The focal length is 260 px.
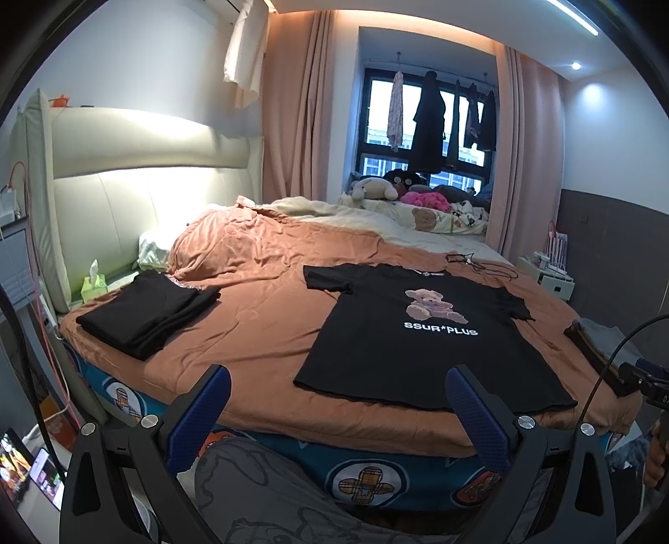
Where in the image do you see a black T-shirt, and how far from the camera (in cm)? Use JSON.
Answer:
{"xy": [418, 334], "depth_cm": 56.0}

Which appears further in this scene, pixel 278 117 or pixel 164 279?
pixel 278 117

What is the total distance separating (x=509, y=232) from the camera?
5.378 ft

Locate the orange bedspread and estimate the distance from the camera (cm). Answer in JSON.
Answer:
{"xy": [259, 317], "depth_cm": 57.9}

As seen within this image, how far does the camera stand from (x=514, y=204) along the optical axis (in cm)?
154.5

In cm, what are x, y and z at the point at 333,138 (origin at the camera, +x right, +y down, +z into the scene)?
(-1.1, -116.2, 172.0)

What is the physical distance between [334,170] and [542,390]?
1.888 m

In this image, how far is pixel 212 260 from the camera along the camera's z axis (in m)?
0.756

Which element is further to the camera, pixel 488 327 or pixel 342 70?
pixel 342 70

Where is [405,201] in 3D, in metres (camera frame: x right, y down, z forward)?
(0.588, -0.745, 2.008)

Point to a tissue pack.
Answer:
(93, 286)

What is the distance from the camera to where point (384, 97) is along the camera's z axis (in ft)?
7.133

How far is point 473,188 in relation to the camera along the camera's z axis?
2432 millimetres

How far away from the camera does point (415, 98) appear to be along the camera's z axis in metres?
2.011

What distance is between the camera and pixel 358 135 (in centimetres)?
240.2

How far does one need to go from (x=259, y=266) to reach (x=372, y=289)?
15.78 inches

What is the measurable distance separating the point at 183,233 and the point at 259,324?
0.490m

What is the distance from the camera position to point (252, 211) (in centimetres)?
110.6

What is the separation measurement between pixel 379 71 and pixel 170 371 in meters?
3.171

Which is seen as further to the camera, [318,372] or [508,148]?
[508,148]
